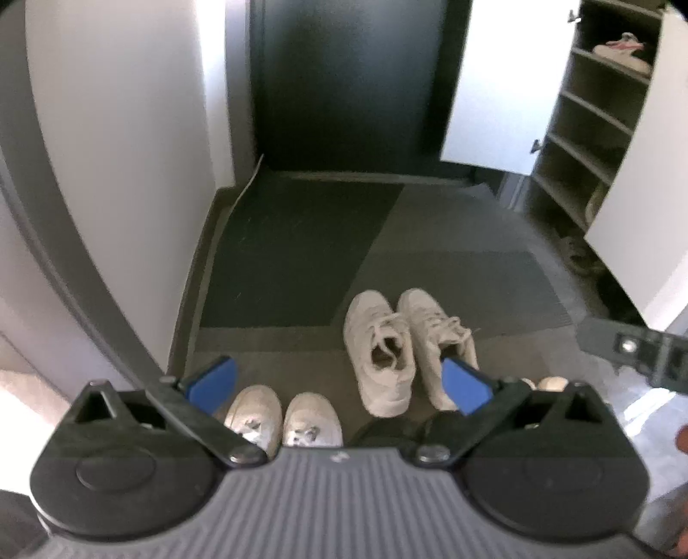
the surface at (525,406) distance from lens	8.0 centimetres
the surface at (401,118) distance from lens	101.9 centimetres
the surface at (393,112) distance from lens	100.5 centimetres
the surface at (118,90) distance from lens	31.5 centimetres
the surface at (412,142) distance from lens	108.5 centimetres
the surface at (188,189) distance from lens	68.4 centimetres
